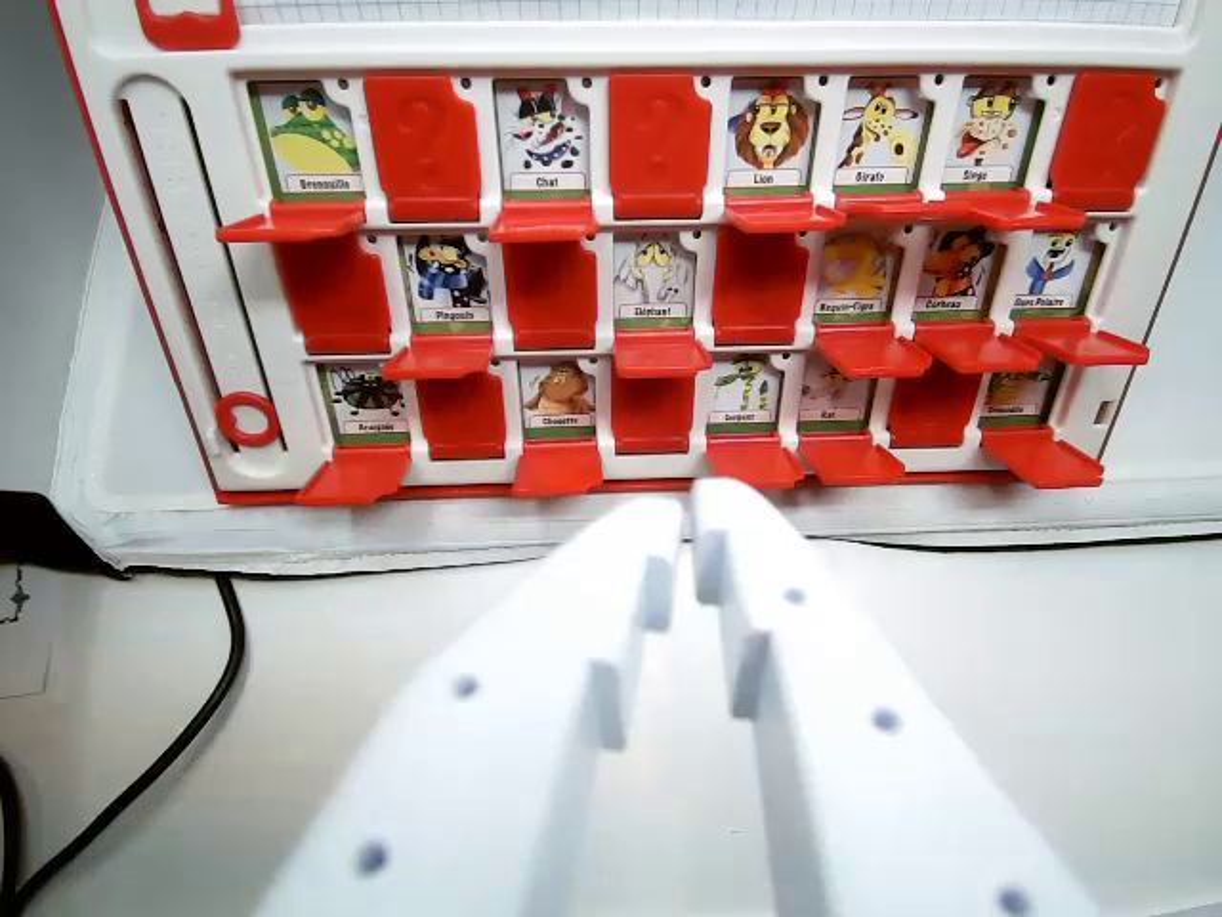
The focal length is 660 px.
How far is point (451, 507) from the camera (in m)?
0.24
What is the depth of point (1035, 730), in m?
0.23
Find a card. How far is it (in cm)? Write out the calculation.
Location: (308, 142)
Endpoints: (261, 148), (351, 132)
Size in pixels = √((351 − 261)² + (148 − 132)²) = 91 px
Physical size ≈ 2.5 cm
Depth = focal length × physical size / size in pixels = 660 × 2.5 / 91 = 18.1 cm
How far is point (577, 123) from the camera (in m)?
0.18
